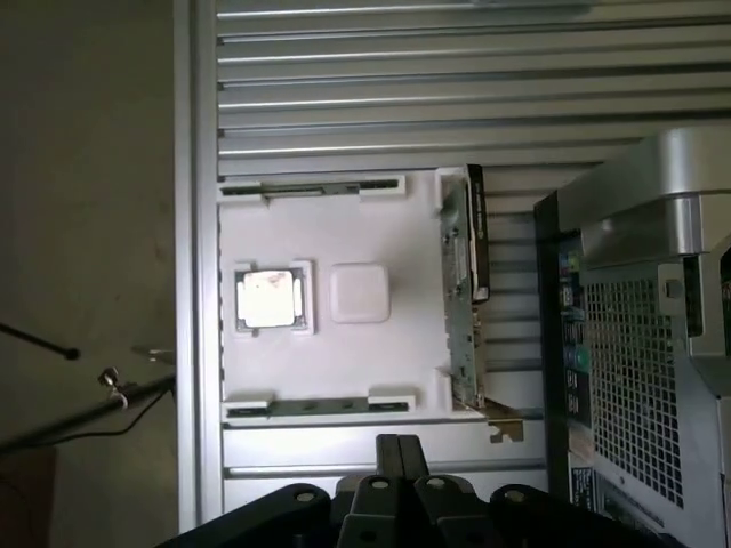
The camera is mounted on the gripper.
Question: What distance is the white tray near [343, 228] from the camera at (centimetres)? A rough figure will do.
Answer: In this image, the depth of the white tray near [343, 228] is roughly 36 centimetres.

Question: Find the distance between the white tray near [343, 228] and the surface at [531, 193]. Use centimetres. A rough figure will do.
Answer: The 3D distance between the white tray near [343, 228] and the surface at [531, 193] comes to 16 centimetres.

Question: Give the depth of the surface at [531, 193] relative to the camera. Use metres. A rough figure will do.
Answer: Seen from the camera, the surface at [531, 193] lies at a depth of 0.36 metres.

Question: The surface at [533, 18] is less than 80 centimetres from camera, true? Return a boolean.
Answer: True

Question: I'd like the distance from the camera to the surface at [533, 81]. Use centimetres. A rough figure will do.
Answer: Along the camera's viewing axis, the surface at [533, 81] is 37 centimetres out.

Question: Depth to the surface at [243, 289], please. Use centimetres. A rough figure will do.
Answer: Relative to the camera, the surface at [243, 289] sits at a depth of 35 centimetres.

